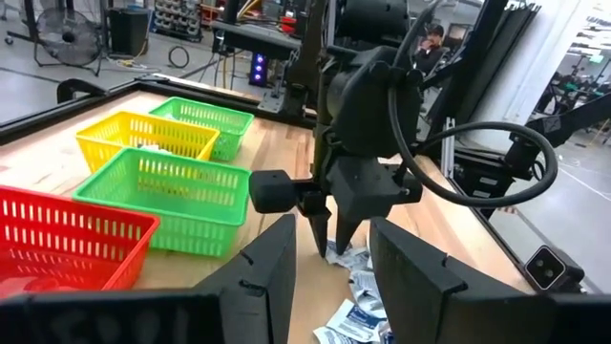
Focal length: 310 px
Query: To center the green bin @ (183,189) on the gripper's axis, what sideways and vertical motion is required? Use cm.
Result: Left by 17.1 centimetres / down by 9.8 centimetres.
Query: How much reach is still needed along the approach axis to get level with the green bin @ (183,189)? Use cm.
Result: Around 26.9 centimetres.
